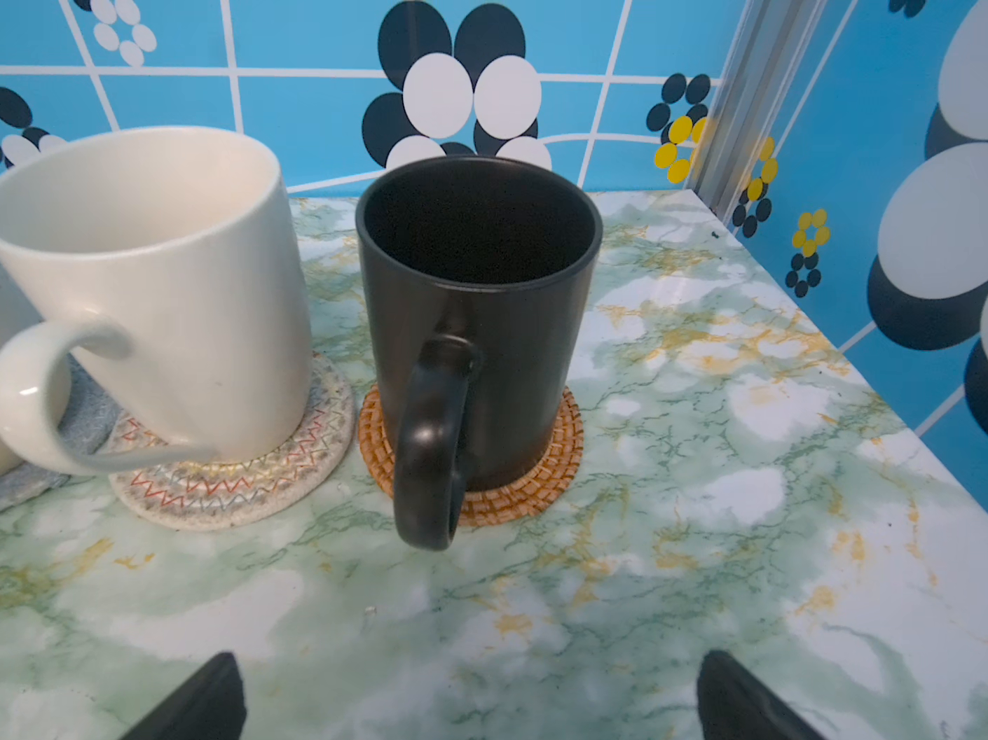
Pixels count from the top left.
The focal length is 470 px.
Relative to my fingertips, how far to the side is the tan rattan coaster at pixel column 518, row 500? [centimeters]

Right: 2.5 centimeters

Looking at the image, how far left or right of the fingertips is the grey woven coaster at pixel column 92, row 412? [centimeters]

Left: 17.1 centimeters

From where this photo was taken, how far away is the tan rattan coaster at pixel column 518, row 500? [centimeters]

20.0 centimeters

